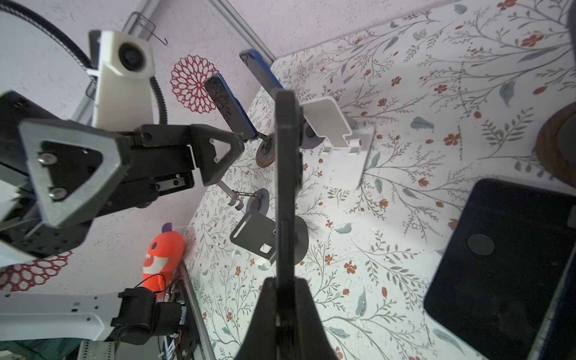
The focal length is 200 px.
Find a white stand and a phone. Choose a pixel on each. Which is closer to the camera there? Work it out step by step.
White stand: pixel (349, 135), depth ≈ 30.0 cm
Phone: pixel (217, 88), depth ≈ 42.5 cm
Depths: 30.0 < 42.5
Closer to the camera: white stand
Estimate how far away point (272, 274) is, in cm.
36.2
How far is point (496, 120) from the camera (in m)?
0.228
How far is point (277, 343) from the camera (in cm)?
7.0
